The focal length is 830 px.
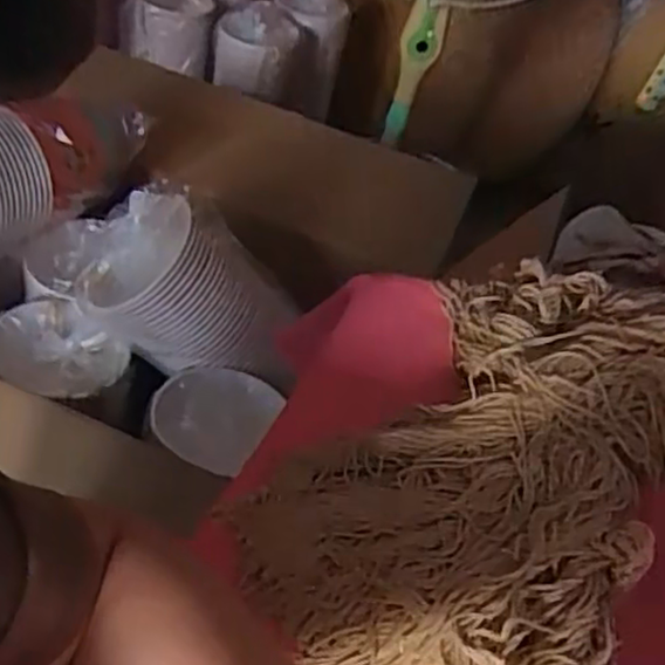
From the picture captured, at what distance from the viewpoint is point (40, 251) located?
3.547 feet

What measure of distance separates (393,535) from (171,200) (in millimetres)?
632

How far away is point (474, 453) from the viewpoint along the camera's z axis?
483 mm

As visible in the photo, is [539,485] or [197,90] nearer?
[539,485]

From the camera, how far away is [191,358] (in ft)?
3.217

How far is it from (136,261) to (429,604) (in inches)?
24.97

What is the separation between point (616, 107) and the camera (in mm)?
2201

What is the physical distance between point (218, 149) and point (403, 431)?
86.3 centimetres

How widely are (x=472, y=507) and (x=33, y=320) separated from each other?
70.8 centimetres

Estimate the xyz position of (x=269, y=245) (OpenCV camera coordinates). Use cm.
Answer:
(-9.4, -12.6, 124.5)

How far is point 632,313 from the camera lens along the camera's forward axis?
24.00 inches

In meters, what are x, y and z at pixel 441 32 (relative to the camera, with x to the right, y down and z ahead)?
(0.182, -0.506, 1.511)

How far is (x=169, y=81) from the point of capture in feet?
4.484

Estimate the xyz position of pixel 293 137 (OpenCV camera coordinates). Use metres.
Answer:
(-0.062, -0.290, 1.293)

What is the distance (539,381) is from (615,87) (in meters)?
1.880

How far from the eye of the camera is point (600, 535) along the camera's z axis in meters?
0.455

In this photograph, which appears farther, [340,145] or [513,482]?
[340,145]

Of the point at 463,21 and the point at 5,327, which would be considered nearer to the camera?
the point at 5,327

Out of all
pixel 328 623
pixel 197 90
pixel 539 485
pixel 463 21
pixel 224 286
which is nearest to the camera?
pixel 328 623

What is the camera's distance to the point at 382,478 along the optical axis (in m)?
0.480

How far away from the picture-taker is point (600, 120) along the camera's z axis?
221.9cm

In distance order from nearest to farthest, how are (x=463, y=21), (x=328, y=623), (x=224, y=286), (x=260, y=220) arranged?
1. (x=328, y=623)
2. (x=224, y=286)
3. (x=260, y=220)
4. (x=463, y=21)

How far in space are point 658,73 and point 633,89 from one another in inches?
2.51
